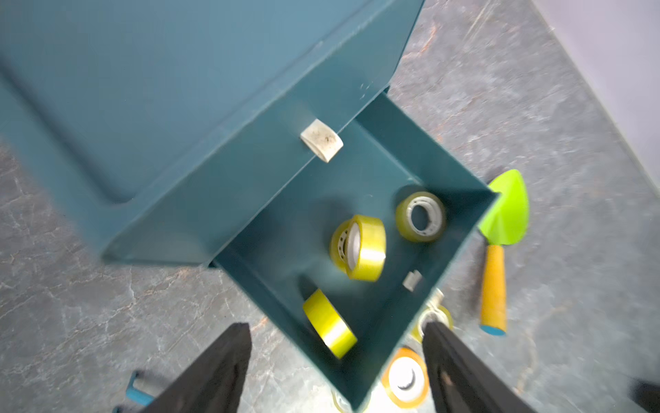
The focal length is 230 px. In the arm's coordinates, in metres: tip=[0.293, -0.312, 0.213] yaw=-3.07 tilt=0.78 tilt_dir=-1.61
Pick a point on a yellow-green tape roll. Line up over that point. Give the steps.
Yellow-green tape roll: at (326, 320)
Going straight down, the gripper lands at: (322, 313)
Gap right in the image: about 0.004 m
Gap up in the image: about -0.004 m
Image right, in the arm's axes = (cos(yaw), sin(yaw)) = (cos(-3.07), sin(-3.07)) = (-0.997, -0.072)
Image up, in the arm's axes = (-sin(yaw), cos(yaw)) = (0.072, -0.997)
Move = gap right * image right + gap up * image up = 0.004 * (-0.997, -0.072) + (-0.004) * (0.072, -0.997) = (-0.004, 0.004) m
Goal = tip + move = (0.293, -0.312) + (-0.004, 0.004) = (0.289, -0.308) m
Length of the move = sqrt((-0.004)^2 + 0.004^2) = 0.006 m
Already lined up (within 0.02 m)? 0.006 < 0.02, so yes
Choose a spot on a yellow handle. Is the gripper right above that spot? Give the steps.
Yellow handle: at (493, 293)
Going straight down, the gripper lands at: (322, 313)
Gap right in the image: about 0.207 m
Gap up in the image: about 0.006 m
Image right, in the arm's axes = (cos(yaw), sin(yaw)) = (cos(-3.07), sin(-3.07)) = (-0.997, -0.072)
Image up, in the arm's axes = (-sin(yaw), cos(yaw)) = (0.072, -0.997)
Move = gap right * image right + gap up * image up = 0.207 * (-0.997, -0.072) + 0.006 * (0.072, -0.997) = (-0.206, -0.021) m
Goal = tip + move = (0.293, -0.312) + (-0.206, -0.021) = (0.087, -0.333) m
Length of the move = sqrt((-0.206)^2 + (-0.021)^2) = 0.207 m
Lined up (within 0.02 m)? 0.207 >= 0.02, so no
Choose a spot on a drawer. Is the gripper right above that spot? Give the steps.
Drawer: at (390, 161)
Going straight down, the gripper lands at: (322, 313)
Gap right in the image: about 0.075 m
Gap up in the image: about 0.133 m
Image right, in the arm's axes = (cos(yaw), sin(yaw)) = (cos(-3.07), sin(-3.07)) = (-0.997, -0.072)
Image up, in the arm's axes = (-sin(yaw), cos(yaw)) = (0.072, -0.997)
Move = gap right * image right + gap up * image up = 0.075 * (-0.997, -0.072) + 0.133 * (0.072, -0.997) = (-0.065, -0.138) m
Goal = tip + move = (0.293, -0.312) + (-0.065, -0.138) = (0.228, -0.450) m
Length of the move = sqrt((-0.065)^2 + (-0.138)^2) = 0.153 m
Lined up (within 0.02 m)? 0.153 >= 0.02, so no
